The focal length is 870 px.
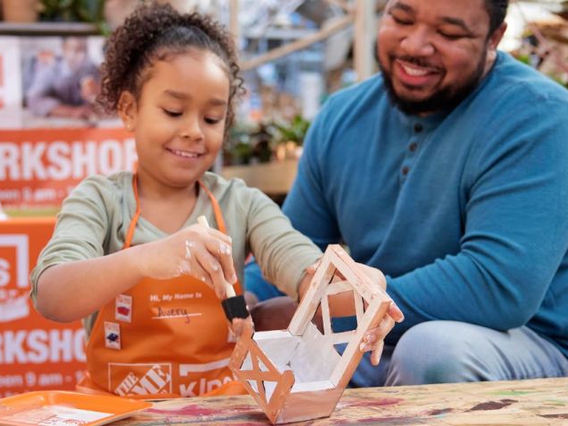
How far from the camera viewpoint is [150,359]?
5.81ft

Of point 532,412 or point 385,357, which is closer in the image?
point 532,412

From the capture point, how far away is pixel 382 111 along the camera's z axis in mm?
2267

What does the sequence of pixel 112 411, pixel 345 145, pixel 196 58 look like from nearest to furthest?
pixel 112 411, pixel 196 58, pixel 345 145

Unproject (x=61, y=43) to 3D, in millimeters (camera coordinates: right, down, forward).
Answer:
(-848, -649, 3366)

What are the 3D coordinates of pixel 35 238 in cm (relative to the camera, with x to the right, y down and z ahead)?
(-85, 9, 301)

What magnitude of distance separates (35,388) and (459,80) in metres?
1.81

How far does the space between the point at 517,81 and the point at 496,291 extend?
0.55 m

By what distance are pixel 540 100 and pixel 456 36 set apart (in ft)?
0.80

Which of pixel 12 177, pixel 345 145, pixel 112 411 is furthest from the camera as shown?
pixel 12 177

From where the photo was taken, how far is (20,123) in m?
3.32

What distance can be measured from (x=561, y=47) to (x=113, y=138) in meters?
2.96

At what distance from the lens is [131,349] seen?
177cm

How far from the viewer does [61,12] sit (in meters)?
3.99

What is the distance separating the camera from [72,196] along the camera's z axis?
5.78ft

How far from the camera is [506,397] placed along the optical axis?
4.43 feet

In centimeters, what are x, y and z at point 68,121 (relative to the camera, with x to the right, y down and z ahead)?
(-82, -35, 334)

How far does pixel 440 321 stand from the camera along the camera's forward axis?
69.0 inches

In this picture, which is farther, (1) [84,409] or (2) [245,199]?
(2) [245,199]

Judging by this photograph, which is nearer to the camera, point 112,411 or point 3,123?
point 112,411

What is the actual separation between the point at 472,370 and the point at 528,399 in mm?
365

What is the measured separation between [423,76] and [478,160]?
9.9 inches

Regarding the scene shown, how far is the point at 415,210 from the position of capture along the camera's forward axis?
80.7 inches
